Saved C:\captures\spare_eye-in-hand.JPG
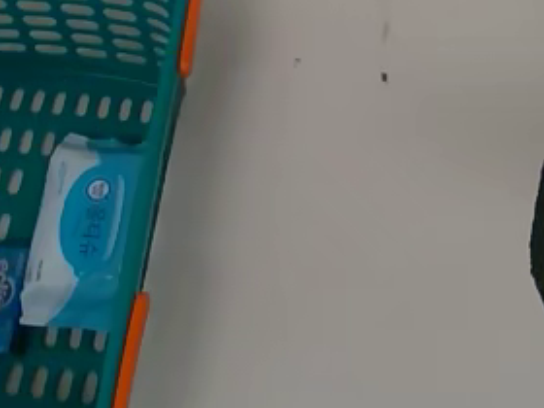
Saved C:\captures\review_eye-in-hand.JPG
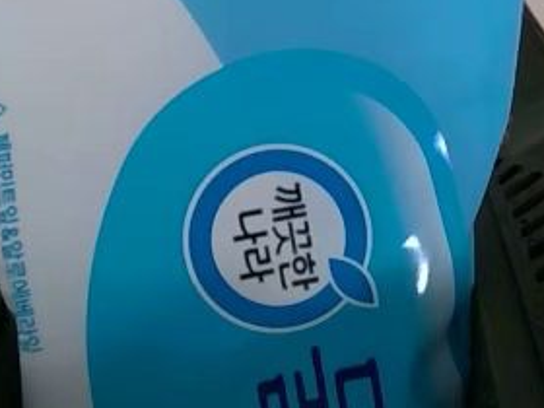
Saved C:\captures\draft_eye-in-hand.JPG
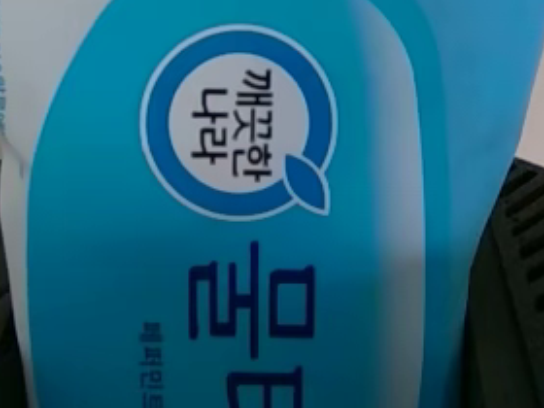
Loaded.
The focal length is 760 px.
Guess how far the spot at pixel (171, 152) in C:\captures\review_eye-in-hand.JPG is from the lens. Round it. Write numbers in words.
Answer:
nine centimetres
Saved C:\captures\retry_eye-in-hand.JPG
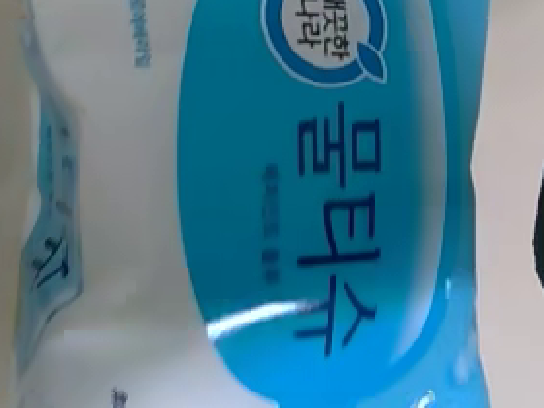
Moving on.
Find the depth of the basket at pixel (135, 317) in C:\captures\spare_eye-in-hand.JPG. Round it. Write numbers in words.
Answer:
thirty-eight centimetres
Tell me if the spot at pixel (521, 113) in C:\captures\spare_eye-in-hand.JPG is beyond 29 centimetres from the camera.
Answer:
yes
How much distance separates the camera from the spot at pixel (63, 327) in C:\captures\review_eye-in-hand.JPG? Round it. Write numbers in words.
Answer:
nine centimetres
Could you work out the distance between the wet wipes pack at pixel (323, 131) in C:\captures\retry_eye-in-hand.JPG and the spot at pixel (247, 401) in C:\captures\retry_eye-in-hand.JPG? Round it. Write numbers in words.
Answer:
four centimetres
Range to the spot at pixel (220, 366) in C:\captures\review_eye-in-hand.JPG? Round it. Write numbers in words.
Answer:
nine centimetres
